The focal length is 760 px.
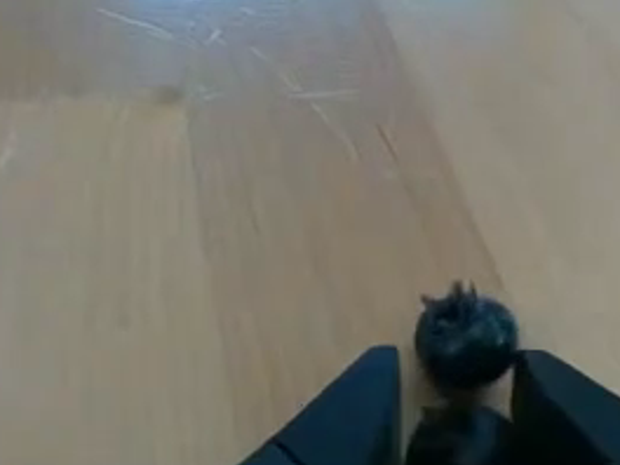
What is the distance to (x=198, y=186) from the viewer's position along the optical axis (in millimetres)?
134

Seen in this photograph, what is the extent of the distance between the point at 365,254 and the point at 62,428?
0.170ft

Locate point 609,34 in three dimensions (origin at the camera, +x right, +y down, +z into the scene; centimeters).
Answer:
(6.7, -4.5, 16.6)

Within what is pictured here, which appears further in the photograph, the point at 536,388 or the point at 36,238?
the point at 36,238

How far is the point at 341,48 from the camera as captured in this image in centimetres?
16.0

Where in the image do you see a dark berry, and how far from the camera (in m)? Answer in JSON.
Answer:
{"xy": [454, 463], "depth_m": 0.094}

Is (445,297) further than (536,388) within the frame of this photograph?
Yes

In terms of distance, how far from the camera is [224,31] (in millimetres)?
163

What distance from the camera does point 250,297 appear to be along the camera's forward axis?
119 mm

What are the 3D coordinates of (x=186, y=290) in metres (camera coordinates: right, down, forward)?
(-0.019, 0.009, 0.120)

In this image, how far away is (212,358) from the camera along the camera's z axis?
11.2 cm

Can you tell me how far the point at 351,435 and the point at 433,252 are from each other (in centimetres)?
5.4

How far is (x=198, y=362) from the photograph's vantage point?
0.112 meters

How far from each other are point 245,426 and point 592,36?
11.7cm

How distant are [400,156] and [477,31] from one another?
0.044 meters

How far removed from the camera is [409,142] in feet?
0.467

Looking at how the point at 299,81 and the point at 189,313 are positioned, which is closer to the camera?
the point at 189,313

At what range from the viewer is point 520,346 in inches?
4.45
